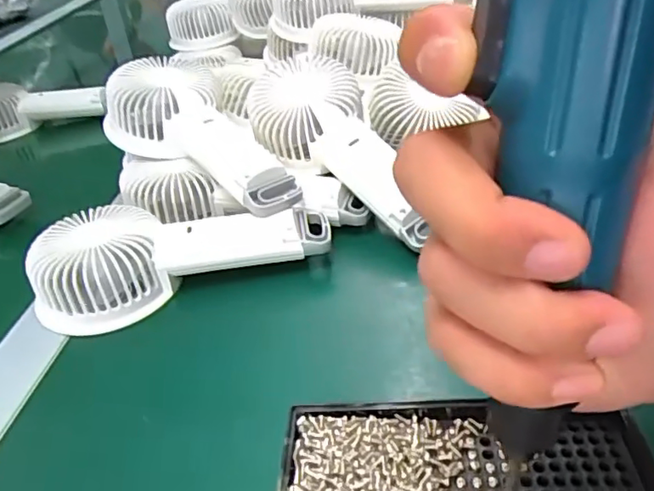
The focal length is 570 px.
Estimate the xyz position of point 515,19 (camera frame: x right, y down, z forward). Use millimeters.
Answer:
(40, -48, 121)

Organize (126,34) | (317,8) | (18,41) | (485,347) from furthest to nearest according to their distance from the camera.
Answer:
(126,34)
(18,41)
(317,8)
(485,347)

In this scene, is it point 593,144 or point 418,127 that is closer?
point 593,144

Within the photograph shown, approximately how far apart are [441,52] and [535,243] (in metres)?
0.047

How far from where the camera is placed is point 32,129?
59.4cm

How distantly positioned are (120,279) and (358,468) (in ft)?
0.595

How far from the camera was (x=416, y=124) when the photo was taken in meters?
0.413

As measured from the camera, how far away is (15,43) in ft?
3.318

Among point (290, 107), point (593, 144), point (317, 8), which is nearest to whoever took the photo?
point (593, 144)

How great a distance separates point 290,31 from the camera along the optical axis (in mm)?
516

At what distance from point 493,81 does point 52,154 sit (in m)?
0.592

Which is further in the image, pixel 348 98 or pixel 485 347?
pixel 348 98

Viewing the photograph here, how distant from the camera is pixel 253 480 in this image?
10.64 inches

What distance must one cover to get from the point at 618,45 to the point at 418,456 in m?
0.169

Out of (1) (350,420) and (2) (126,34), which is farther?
(2) (126,34)

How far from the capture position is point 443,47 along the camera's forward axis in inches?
5.03

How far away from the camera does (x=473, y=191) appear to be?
131 millimetres

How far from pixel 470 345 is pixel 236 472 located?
6.68 inches

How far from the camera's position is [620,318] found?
0.133 metres

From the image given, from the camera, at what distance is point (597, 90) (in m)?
0.120

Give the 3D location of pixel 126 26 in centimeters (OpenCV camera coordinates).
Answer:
(-42.6, -46.6, 122.1)

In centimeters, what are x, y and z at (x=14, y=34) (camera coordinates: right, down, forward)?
(-54.4, -36.8, 99.9)
